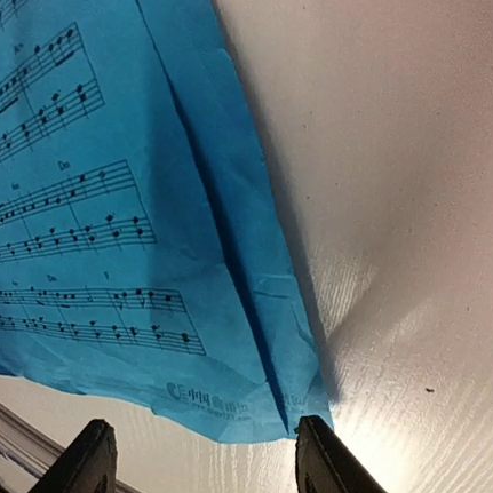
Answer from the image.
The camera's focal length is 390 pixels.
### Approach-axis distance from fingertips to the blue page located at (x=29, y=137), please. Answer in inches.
About 1.9 in

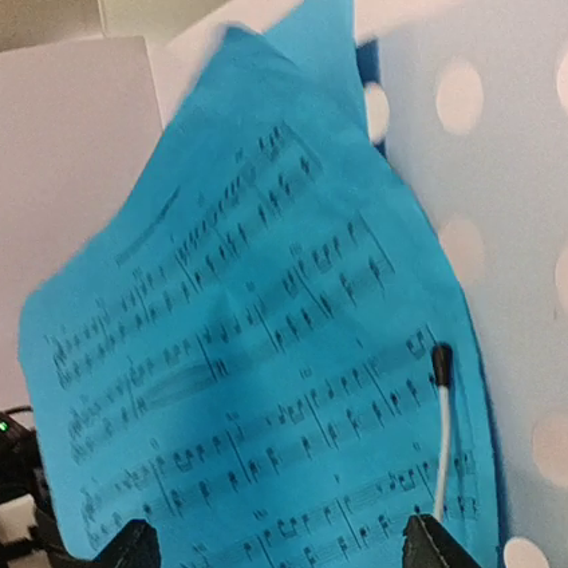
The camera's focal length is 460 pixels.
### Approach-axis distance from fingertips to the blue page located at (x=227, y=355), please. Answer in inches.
About 3.3 in

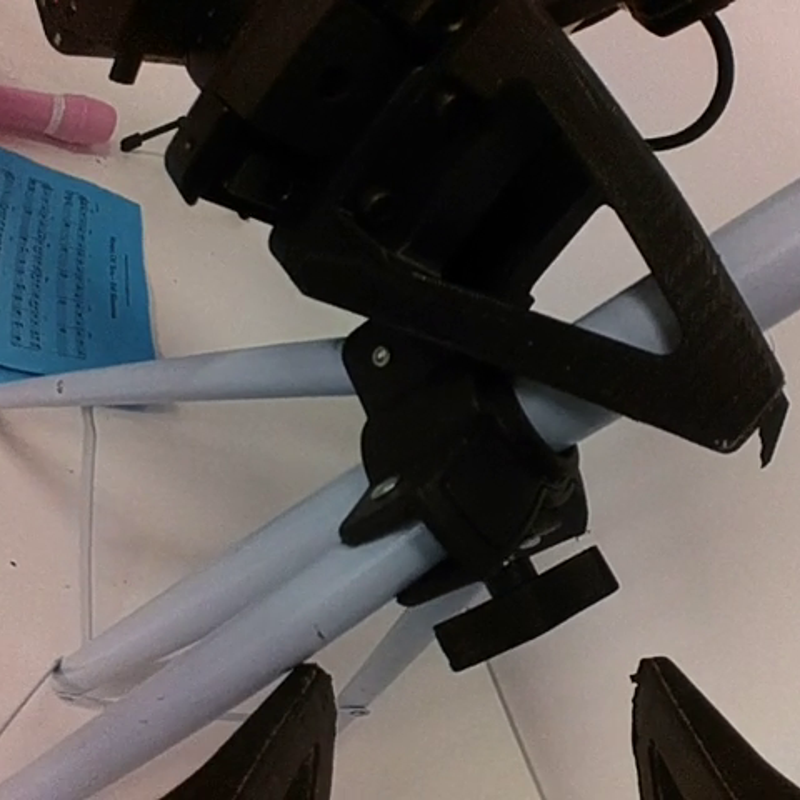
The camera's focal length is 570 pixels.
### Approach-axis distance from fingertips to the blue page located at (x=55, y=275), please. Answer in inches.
About 11.1 in

